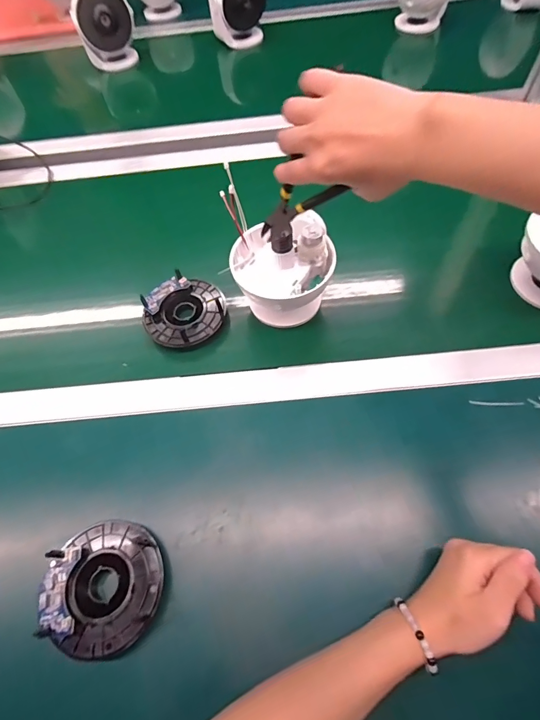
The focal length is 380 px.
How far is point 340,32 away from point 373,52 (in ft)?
0.311

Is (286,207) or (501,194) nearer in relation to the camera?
(501,194)

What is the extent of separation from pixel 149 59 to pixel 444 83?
0.878 m

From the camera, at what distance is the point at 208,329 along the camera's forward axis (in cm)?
46.0

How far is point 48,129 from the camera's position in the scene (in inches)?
40.44

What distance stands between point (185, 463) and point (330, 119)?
0.741 meters

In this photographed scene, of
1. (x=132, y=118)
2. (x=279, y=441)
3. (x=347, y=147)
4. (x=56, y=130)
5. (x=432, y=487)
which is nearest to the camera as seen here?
(x=347, y=147)

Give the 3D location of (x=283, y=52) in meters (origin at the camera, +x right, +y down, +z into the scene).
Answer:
(0.032, -0.728, 0.899)

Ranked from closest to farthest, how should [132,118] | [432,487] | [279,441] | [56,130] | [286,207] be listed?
[286,207], [432,487], [279,441], [132,118], [56,130]

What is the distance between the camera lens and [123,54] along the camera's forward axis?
839 mm

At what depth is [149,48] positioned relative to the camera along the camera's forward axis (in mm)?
1001

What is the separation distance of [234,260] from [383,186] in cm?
20.0

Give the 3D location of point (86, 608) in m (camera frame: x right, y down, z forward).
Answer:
(-0.156, 0.211, 0.322)

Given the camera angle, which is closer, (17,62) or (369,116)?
(369,116)

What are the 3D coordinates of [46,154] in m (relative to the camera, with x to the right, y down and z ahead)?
(-0.390, -0.359, 0.662)

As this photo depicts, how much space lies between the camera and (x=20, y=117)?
0.978 metres

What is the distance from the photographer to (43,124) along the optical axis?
1.016 metres

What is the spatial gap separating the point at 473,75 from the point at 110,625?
1.485 metres

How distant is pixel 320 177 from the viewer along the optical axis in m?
0.280

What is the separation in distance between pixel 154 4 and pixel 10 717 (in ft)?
4.780

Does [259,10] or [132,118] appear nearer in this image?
[259,10]

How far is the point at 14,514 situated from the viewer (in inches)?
27.37

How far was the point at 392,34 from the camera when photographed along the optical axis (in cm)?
89.2
